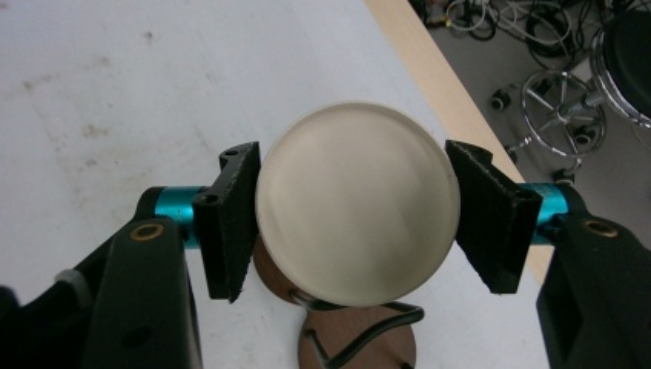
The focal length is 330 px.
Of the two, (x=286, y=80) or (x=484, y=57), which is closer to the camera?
(x=286, y=80)

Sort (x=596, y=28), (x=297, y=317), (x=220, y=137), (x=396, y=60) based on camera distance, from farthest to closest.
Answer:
(x=596, y=28) → (x=396, y=60) → (x=220, y=137) → (x=297, y=317)

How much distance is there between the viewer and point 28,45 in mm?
320

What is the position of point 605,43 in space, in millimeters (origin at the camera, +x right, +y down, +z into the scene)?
(680, -339, 804)

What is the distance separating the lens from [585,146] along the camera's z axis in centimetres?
118.9

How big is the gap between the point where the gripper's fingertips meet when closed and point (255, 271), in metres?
0.22

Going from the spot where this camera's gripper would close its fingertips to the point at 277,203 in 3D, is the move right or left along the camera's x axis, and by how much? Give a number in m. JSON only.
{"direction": "left", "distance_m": 0.023}

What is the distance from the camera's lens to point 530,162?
1184 millimetres

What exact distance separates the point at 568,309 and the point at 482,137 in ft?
1.26

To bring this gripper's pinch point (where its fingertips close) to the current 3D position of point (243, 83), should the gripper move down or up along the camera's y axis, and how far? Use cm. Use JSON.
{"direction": "up", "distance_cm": 11.2}

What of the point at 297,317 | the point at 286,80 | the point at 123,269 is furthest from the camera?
the point at 286,80

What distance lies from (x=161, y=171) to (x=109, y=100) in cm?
8.8

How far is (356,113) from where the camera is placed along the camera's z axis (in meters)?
0.10

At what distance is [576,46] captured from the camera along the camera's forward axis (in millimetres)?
1352

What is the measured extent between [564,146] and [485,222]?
1402 millimetres

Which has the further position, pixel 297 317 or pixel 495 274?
pixel 297 317

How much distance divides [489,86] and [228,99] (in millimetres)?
1195

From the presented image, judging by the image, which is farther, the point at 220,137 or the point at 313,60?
the point at 313,60

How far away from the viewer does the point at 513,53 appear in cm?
132.1

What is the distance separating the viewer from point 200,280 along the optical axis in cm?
29.4

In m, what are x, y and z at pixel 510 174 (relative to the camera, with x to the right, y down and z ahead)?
(0.226, -0.011, 0.406)

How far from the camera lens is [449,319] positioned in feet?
1.07

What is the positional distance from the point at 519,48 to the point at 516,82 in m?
0.16

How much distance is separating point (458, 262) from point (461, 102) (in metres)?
0.20

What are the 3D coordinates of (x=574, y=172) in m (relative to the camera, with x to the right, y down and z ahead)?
(0.900, -0.039, 1.194)

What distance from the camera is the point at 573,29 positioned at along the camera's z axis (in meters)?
1.37

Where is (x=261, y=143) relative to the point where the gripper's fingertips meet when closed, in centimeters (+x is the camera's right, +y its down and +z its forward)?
(-7.3, -4.7, 22.5)
